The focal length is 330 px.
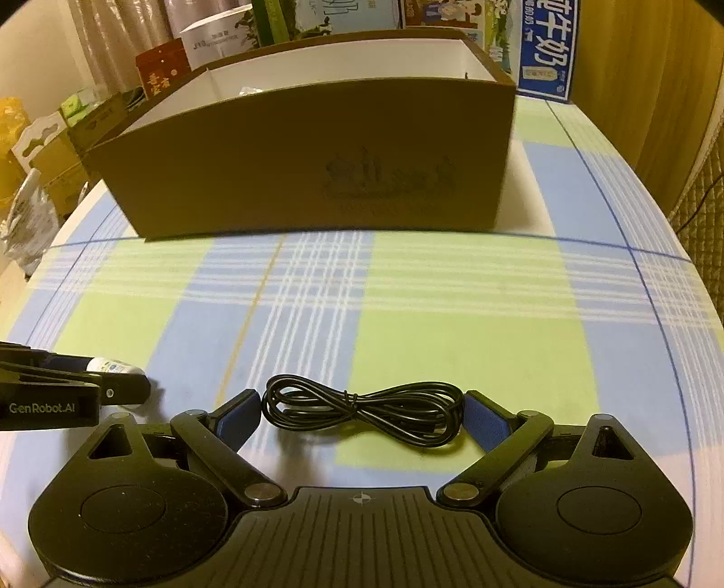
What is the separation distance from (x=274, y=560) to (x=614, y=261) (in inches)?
11.32

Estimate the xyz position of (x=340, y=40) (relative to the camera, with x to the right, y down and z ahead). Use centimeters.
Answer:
(-2.5, -32.6, 30.8)

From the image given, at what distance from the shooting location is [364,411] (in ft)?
0.45

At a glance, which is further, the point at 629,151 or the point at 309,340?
the point at 629,151

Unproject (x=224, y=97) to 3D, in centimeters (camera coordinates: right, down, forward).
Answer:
(-19.3, -30.3, 37.6)

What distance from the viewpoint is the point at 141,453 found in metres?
0.06

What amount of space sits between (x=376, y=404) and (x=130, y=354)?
195 mm

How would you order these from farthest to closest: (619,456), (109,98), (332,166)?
(109,98) > (332,166) > (619,456)

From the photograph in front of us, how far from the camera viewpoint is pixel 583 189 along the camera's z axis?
267 mm

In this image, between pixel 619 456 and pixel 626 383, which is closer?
pixel 619 456

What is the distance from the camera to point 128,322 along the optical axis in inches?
9.09

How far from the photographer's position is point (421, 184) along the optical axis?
215 millimetres

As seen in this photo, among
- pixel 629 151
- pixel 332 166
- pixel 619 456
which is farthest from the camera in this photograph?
pixel 629 151

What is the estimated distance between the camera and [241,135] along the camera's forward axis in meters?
0.19

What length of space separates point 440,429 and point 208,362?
0.492 ft

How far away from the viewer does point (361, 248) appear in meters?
0.25

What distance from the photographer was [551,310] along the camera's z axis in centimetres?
19.7

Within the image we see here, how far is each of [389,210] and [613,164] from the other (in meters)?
0.30

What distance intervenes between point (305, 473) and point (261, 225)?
0.637 feet

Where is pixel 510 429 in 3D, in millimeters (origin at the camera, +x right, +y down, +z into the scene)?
(46, 36, 93)

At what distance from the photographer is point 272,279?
239mm

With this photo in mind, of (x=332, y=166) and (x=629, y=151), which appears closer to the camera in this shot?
(x=332, y=166)

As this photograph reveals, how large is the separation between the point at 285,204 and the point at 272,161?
4.0 centimetres
